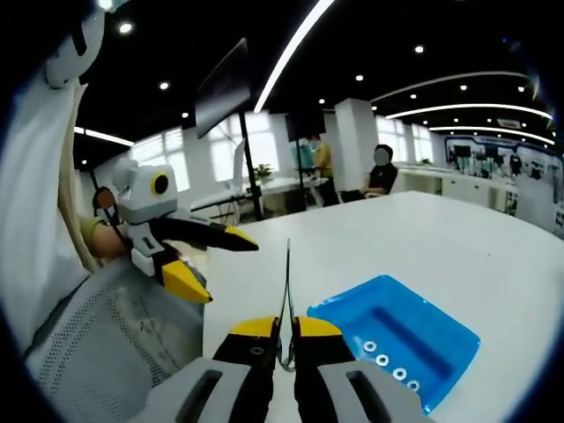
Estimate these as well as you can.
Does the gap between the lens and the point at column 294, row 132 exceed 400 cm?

no

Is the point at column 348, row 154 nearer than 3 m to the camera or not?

no

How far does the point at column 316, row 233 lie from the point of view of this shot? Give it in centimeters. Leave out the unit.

54

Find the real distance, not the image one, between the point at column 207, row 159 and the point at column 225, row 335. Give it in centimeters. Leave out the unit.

428

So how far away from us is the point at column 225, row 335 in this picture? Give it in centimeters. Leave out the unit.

22

